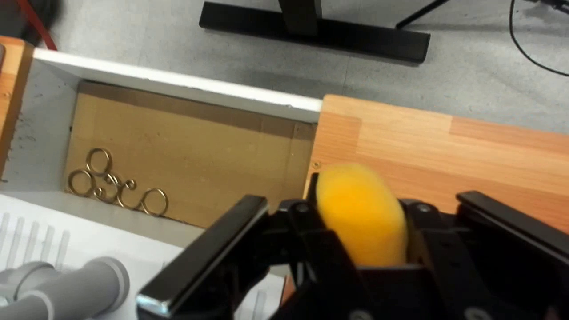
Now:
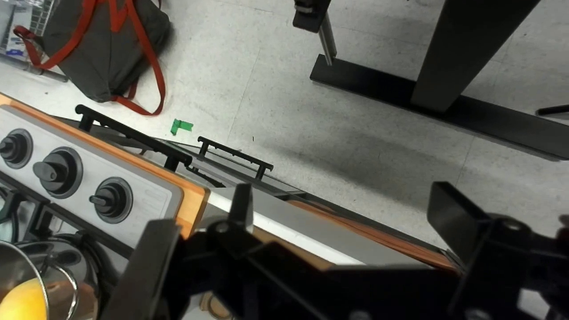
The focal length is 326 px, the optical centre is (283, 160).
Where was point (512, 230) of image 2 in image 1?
on the gripper
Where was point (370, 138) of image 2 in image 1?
[263, 73]
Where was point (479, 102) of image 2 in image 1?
[349, 26]
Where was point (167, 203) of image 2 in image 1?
out of view
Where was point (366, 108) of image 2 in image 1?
[255, 47]
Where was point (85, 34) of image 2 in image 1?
out of view
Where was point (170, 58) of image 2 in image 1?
[62, 28]
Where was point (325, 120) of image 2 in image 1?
[220, 64]
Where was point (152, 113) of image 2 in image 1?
hidden
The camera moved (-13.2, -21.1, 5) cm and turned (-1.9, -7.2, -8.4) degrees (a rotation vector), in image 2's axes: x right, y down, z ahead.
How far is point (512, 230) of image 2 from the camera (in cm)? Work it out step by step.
Match in image 1: it moves with the camera, so can't triangulate
Depth ≈ 11.2 cm
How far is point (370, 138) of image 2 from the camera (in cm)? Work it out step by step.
Match in image 1: (263, 73)
Lens distortion: small
Corrected for the turn = (263, 73) rotated by (1.9, 7.2, 8.4) degrees = (318, 62)
Parallax in y = 62 - 138 = -76 px
Pixels from centre = 62 - 160 = -98 px
Depth = (focal length · move down - pixels from centre · move ahead) / parallax = (326 · (-21.1) - (-98) · 5) / (-76) = (-6878.6 - (-490)) / (-76) = -6388.6 / (-76) = 84.1 cm
